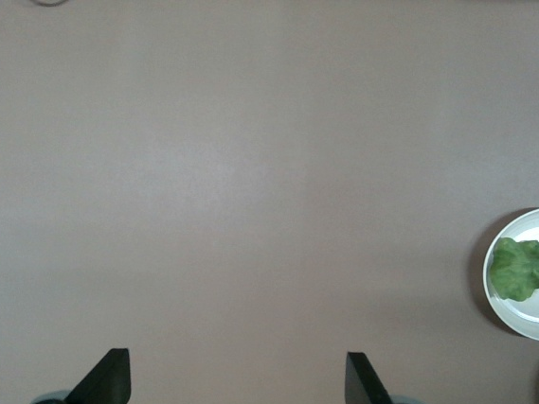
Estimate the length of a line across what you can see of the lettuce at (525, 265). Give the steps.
Physical size: about 8.3 cm
Edge pixels: (525, 241), (525, 298)
Apparent size = 298 - 241 = 57 px
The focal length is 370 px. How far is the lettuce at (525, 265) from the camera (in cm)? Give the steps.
Depth = focal length * physical size / apparent size = 370 * 8.3 / 57 = 53.9 cm
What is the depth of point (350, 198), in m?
0.581
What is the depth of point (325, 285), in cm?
59.4
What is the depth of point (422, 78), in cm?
55.7
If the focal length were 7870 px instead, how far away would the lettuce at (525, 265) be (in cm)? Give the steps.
Depth = focal length * physical size / apparent size = 7870 * 8.3 / 57 = 1146.0 cm
